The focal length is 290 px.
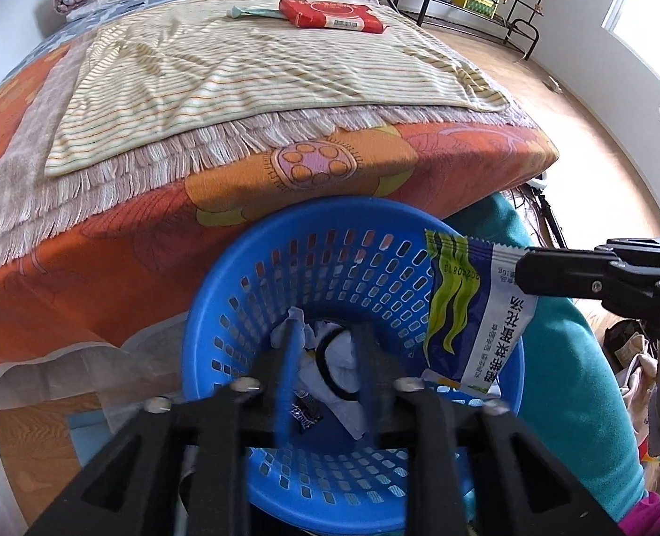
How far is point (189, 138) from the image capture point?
0.164 m

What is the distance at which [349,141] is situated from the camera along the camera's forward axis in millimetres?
189

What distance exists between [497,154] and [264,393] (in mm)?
288

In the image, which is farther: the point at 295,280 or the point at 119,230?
the point at 295,280

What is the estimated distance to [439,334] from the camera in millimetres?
151

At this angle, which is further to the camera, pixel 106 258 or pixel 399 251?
pixel 399 251

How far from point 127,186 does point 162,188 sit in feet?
0.089

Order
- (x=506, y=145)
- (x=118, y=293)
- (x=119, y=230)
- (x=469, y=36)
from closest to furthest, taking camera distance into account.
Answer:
(x=119, y=230) < (x=118, y=293) < (x=506, y=145) < (x=469, y=36)

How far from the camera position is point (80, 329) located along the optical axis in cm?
18.9

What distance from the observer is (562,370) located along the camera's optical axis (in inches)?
9.22

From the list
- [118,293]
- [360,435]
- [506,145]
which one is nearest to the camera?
[118,293]

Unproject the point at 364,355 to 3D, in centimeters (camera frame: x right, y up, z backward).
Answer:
(1.2, -2.9, -9.3)

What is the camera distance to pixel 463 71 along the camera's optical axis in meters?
0.281

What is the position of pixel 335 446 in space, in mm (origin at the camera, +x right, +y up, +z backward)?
(8, -240, -337)

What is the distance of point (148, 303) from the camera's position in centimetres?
21.4

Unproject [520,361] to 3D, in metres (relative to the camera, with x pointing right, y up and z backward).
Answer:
(0.152, -0.076, -0.186)

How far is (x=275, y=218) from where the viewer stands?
20.5 cm

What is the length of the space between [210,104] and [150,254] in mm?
117

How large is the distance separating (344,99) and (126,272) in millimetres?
209

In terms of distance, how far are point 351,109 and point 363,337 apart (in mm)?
181

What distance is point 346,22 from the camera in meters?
0.280

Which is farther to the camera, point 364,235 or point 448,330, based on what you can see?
point 364,235

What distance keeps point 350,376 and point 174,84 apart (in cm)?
39.3
